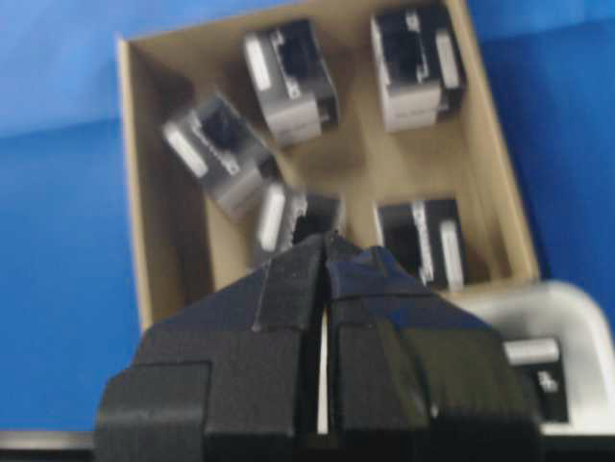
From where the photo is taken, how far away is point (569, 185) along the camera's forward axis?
41.2cm

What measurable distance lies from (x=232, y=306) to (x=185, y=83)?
1.273ft

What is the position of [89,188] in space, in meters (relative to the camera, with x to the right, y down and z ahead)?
(-0.155, -0.038, 0.453)

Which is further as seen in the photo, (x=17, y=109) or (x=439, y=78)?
(x=17, y=109)

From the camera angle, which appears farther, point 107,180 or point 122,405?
point 107,180

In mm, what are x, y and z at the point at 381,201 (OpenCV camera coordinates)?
(53, -26, 421)

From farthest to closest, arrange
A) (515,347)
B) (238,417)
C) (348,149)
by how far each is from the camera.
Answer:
(348,149) → (515,347) → (238,417)

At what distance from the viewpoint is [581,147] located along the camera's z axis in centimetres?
41.7

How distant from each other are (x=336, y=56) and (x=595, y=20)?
0.183 meters

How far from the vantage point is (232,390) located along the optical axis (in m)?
0.078

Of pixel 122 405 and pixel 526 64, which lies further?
pixel 526 64

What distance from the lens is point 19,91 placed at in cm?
47.7

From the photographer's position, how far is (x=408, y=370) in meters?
0.079

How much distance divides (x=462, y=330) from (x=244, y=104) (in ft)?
1.256

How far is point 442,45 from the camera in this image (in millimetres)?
389

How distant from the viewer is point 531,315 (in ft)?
1.205

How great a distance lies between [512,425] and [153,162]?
36.4cm

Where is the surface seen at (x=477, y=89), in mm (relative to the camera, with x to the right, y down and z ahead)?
(102, -89, 369)

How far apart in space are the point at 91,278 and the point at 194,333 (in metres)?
0.373

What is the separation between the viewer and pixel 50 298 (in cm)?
43.6

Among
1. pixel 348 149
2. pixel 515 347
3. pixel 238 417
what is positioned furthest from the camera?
pixel 348 149

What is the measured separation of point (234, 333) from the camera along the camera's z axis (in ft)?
0.290

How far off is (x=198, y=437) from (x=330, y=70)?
0.401 metres
